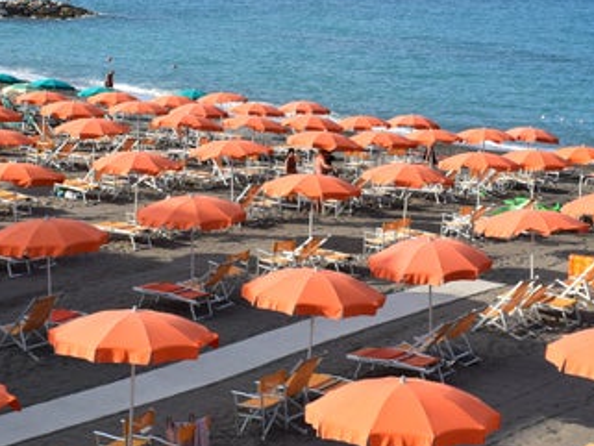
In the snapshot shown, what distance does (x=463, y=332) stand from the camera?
14.8 meters

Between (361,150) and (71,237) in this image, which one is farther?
(361,150)

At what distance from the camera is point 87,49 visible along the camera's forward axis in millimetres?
70559

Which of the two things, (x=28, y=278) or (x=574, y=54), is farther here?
(x=574, y=54)

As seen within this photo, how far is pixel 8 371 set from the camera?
46.1 ft

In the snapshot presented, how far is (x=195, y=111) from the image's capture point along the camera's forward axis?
2789 centimetres

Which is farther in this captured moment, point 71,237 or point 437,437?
point 71,237

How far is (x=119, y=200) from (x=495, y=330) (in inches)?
417

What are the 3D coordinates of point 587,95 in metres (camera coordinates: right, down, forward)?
(13.79, -6.08, 55.69)

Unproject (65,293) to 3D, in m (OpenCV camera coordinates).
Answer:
(-3.47, 1.05, 17.54)

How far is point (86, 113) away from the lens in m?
27.8

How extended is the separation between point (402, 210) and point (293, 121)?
3.81m

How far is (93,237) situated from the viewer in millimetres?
15316

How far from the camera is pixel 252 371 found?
14471 millimetres

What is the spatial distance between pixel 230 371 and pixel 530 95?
1695 inches

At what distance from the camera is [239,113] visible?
30.6 metres

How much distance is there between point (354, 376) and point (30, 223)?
184 inches

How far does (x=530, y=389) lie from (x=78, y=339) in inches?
236

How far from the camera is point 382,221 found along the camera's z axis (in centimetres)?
2452

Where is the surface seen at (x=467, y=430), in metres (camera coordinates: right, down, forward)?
(1.34, 1.63, 9.39)

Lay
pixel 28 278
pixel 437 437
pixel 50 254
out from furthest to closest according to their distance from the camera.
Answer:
pixel 28 278, pixel 50 254, pixel 437 437

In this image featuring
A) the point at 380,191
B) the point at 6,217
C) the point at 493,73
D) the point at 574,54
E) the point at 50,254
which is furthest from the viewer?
the point at 574,54

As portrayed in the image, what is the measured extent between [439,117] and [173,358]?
124 feet
